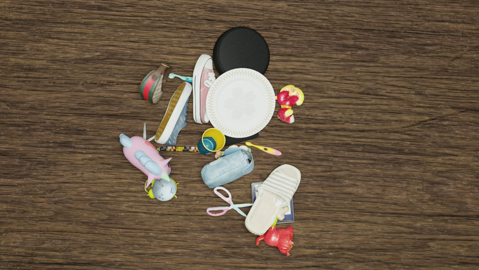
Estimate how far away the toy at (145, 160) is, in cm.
112.6
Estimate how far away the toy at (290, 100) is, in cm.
121.6
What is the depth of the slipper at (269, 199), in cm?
113.8
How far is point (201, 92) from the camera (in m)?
1.145
